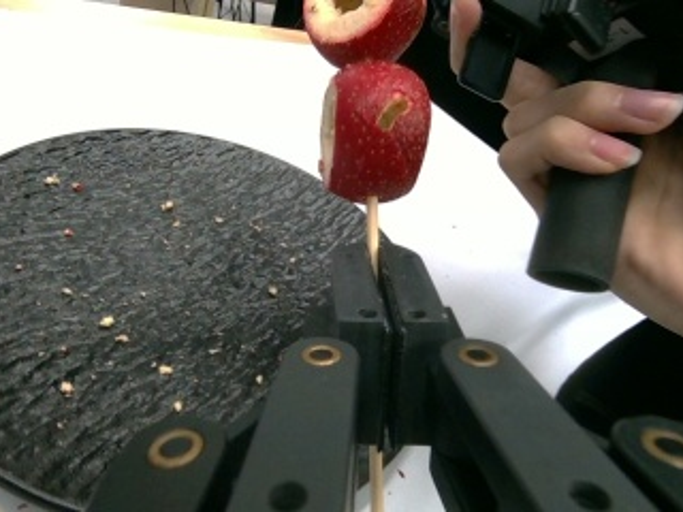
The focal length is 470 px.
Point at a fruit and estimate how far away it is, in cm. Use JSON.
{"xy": [376, 116], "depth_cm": 8.2}
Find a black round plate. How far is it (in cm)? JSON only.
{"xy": [37, 257], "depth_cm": 17.9}
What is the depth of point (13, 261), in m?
0.173
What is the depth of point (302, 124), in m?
0.379
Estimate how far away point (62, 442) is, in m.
0.133
